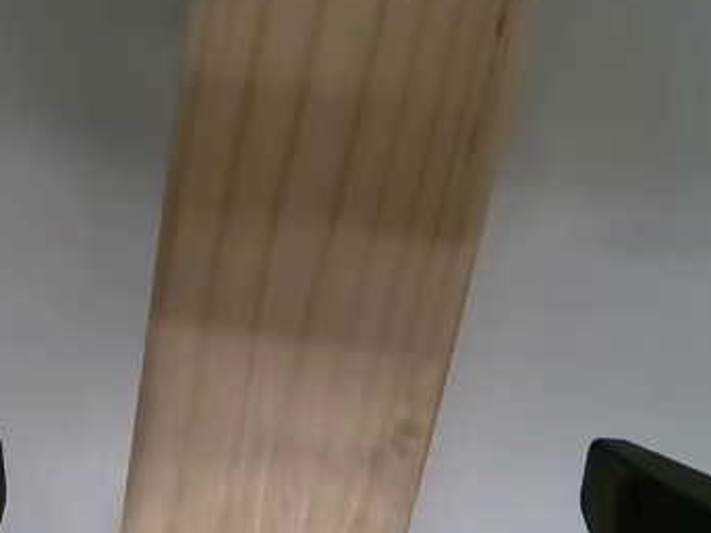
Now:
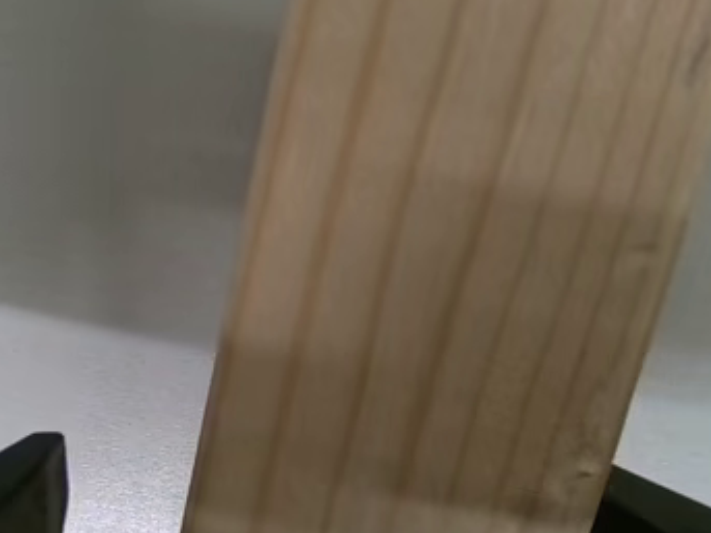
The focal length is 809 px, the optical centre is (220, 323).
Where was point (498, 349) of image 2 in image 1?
[345, 348]
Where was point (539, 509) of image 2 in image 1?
[381, 458]
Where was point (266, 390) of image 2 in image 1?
[180, 383]
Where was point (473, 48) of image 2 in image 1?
[312, 136]
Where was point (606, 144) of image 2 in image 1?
[412, 201]
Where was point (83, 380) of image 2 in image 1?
[61, 354]
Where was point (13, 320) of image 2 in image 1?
out of view
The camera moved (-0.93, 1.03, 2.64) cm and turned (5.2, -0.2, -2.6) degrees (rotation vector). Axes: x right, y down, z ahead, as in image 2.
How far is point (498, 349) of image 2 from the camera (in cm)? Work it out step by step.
Same point in image 1: (345, 348)
Lens distortion: small
Without the rotation = (345, 348) rotated by (-5.2, 0.2, 2.6) degrees = (346, 428)
Parallax in x = 346 - 498 = -152 px
Pixels from centre = 346 - 220 = 126 px
Depth = (focal length * move right - pixels from centre * move ahead) / parallax = (809 * (-0.93) - 126 * 2.64) / (-152) = (-752.37 - 332.64) / (-152) = -1085.01 / (-152) = 7.1 cm
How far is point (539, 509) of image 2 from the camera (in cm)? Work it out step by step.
Same point in image 1: (381, 458)
Lens distortion: small
Without the rotation = (381, 458) rotated by (-5.2, 0.2, 2.6) degrees = (379, 542)
Parallax in x = 379 - 539 = -160 px
Pixels from centre = 379 - 220 = 159 px
Depth = (focal length * move right - pixels from centre * move ahead) / parallax = (809 * (-0.93) - 159 * 2.64) / (-160) = (-752.37 - 419.76) / (-160) = -1172.13 / (-160) = 7.3 cm
